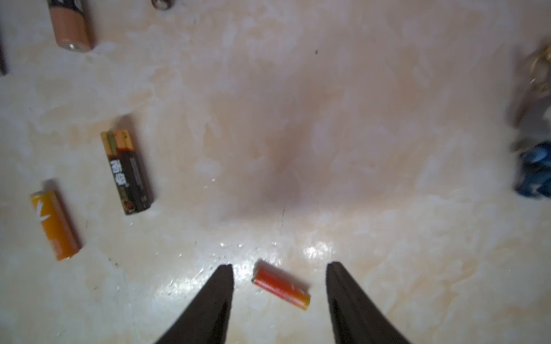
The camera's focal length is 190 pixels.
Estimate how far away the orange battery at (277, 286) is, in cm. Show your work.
Actual size ≈ 4.5 cm
Edges: (253, 273), (309, 303)
Size in the image = √((309 − 253)² + (303 − 273)²) = 64 px
Distance = focal length × actual size ÷ size in the image = 190 × 4.5 ÷ 64 = 13.4 cm
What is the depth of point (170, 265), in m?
0.137
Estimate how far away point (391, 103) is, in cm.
13.3
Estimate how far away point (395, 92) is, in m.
0.133
